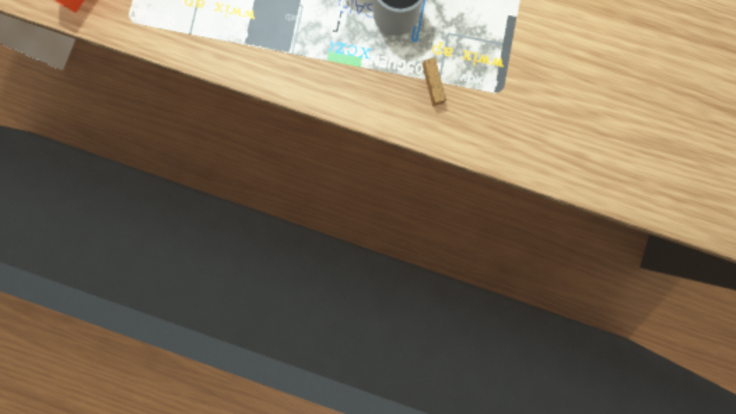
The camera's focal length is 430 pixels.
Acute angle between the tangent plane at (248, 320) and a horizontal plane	90°
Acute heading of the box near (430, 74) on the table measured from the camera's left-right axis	76°
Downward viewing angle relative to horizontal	90°
